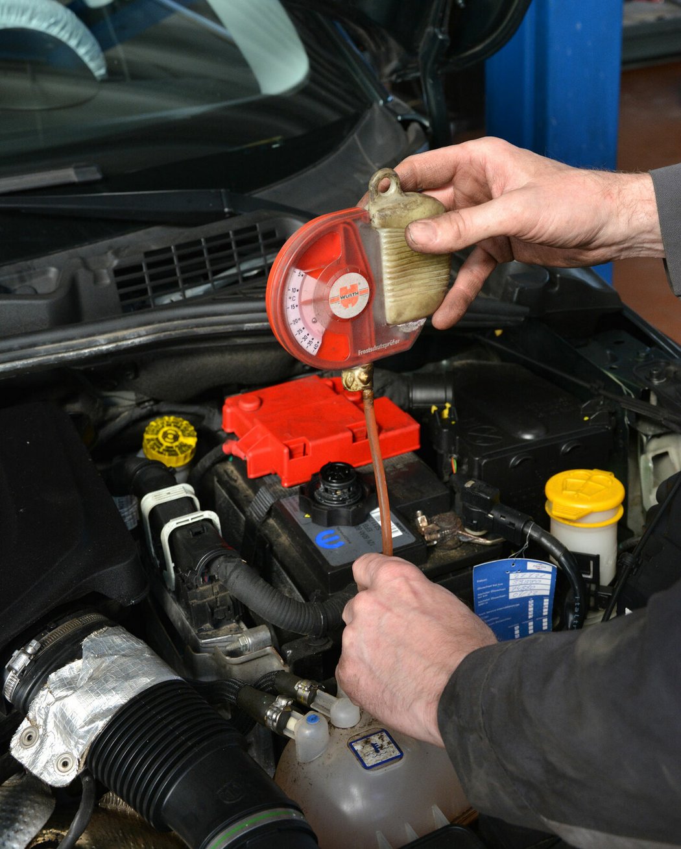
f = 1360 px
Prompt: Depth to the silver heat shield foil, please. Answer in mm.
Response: Roughly 971 millimeters from the viewpoint.

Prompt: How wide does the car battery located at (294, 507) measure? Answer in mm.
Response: Approximately 249 millimeters.

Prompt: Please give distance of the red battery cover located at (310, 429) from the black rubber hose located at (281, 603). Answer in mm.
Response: About 201 millimeters, straight-line.

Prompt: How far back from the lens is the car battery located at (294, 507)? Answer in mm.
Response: The depth is 1166 millimeters.

